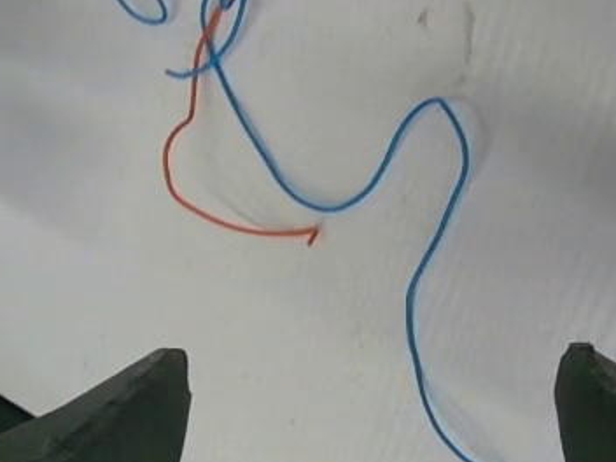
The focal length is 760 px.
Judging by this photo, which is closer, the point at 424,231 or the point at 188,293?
the point at 424,231

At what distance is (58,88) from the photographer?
0.34 meters

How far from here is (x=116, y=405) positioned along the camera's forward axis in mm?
111

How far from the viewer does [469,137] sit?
24.5 cm

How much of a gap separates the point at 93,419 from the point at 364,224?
176 millimetres

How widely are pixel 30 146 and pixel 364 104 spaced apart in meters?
0.17

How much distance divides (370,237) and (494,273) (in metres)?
0.05

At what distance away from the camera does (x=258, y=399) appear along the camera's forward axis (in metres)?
0.31

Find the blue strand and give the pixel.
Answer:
[426,247]

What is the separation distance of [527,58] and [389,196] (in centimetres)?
6.6

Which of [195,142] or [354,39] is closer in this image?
[354,39]

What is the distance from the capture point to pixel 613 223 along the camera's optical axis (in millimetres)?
224

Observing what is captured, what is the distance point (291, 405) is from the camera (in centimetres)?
30.2

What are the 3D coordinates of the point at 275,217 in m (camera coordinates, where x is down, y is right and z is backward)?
(-0.005, -0.011, -0.291)

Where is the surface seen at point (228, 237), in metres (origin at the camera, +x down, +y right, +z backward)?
(0.003, -0.031, -0.305)

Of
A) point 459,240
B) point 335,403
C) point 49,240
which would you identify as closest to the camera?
point 459,240

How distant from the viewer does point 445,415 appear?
0.27 metres

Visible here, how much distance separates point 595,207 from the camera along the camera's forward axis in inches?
8.92
